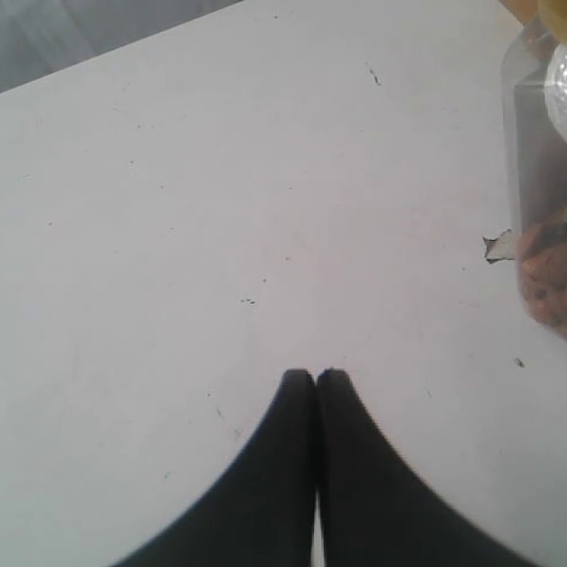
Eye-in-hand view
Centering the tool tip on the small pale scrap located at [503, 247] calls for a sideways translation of 10.0 centimetres right.
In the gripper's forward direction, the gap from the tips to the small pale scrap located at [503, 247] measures 18.4 centimetres.
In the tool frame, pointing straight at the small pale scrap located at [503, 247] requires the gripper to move down.
